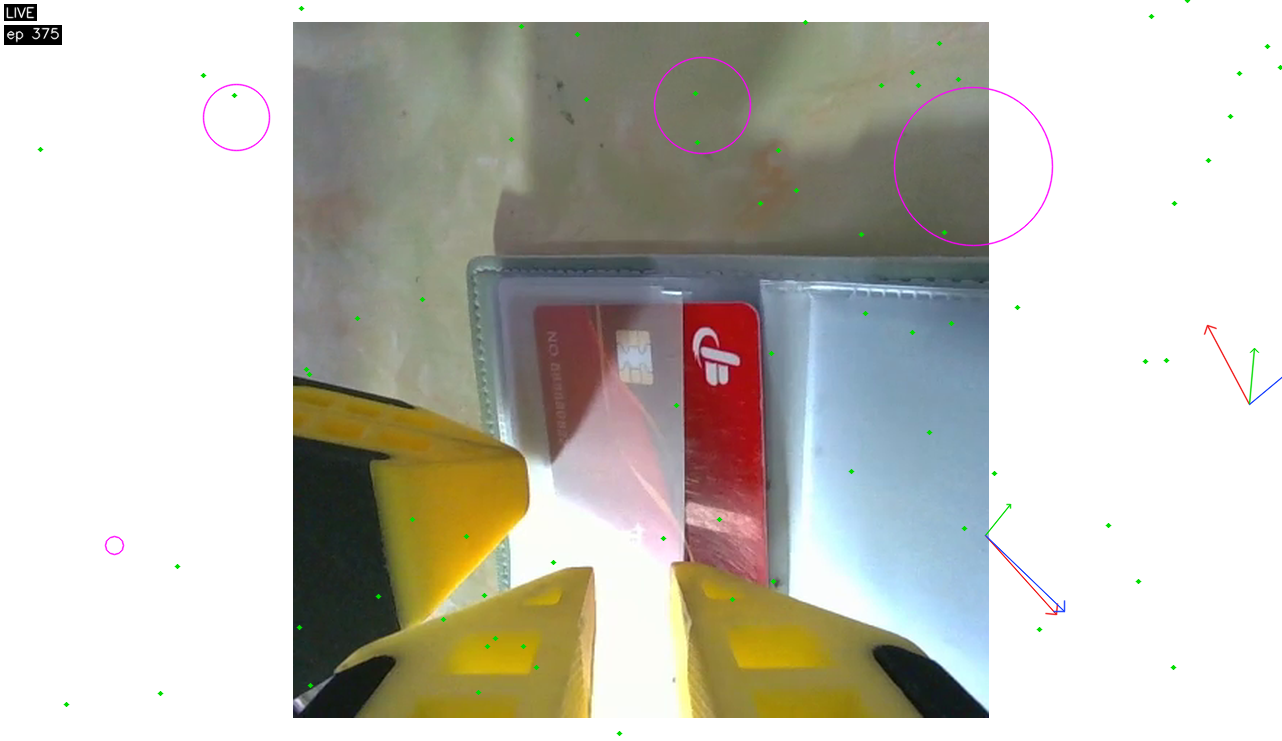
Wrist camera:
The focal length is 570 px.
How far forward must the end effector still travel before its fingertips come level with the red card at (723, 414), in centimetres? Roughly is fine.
2cm
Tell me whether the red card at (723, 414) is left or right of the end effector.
right
